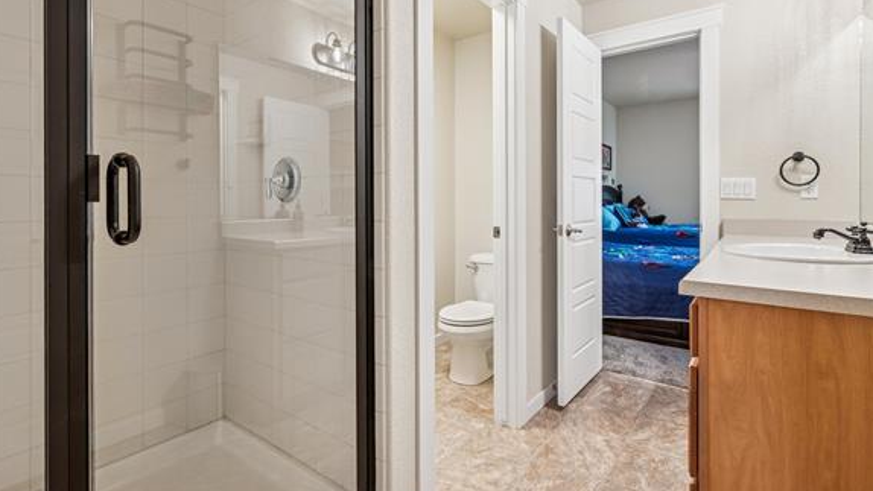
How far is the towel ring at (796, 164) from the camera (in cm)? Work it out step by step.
Opposite edges: (777, 169), (821, 169)
Actual span ≈ 21.5 cm
Apparent span = 821 - 777 = 44 px
Focal length ≈ 410 px
Distance = focal length × actual span / apparent span = 410 × 21.5 / 44 = 200.3 cm
